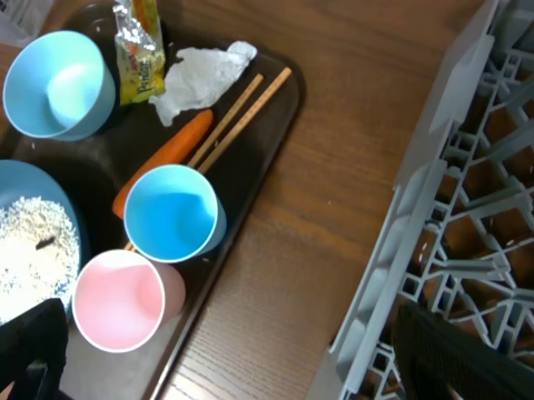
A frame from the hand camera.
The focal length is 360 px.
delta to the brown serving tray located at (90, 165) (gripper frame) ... Left: 16.0 centimeters; down: 6.0 centimeters; forward: 30.3 centimeters
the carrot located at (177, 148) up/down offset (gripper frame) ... Down: 3.2 centimeters
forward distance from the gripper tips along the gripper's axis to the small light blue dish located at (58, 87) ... 35.5 centimeters
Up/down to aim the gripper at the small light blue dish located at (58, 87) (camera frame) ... Up
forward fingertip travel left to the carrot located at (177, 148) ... 27.2 centimeters
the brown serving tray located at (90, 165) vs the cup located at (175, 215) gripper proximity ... The cup
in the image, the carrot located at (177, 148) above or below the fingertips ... Above
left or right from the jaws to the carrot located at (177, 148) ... Left
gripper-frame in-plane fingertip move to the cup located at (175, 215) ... Left: 5.7 centimeters; down: 8.4 centimeters
